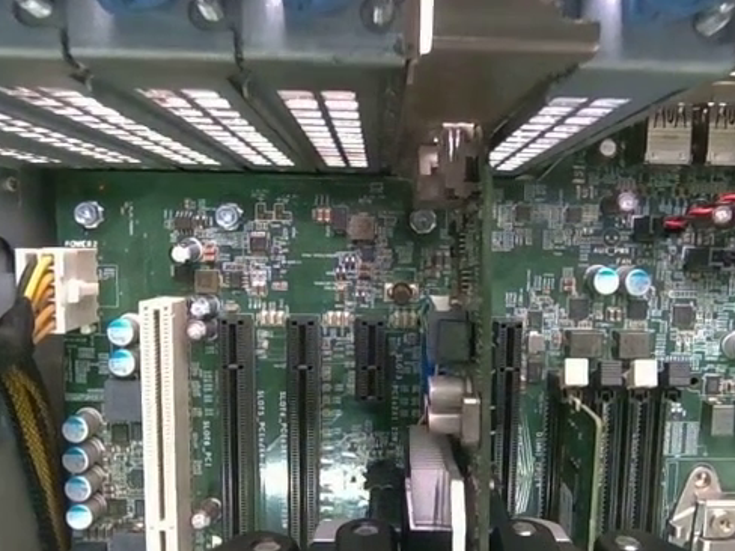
1. Answer this for the image: the spot at pixel (29, 353) closer to the camera than the motherboard near (303, 249)?
yes
2. Depth to the spot at pixel (359, 337), please. I need it in inches. Roughly is fine. Number only.
7
3. Report the depth value at the spot at pixel (297, 103). I need it in inches. Roughly is fine. Number only.
4
4. Checking: how far is the spot at pixel (648, 131) from my camera right now? I need it in inches. Roughly is fine. Number only.
6
5. Tell me the distance between the spot at pixel (297, 103) and the spot at pixel (648, 131). I need it in inches. Roughly is fine. Number only.
4
6. Could you tell me how far apart the spot at pixel (359, 337) and the spot at pixel (29, 353) really are? I need it in inches. Roughly is fine. Number only.
3
7. Find the depth of the spot at pixel (213, 316). I need it in inches. Roughly is fine. Number only.
7
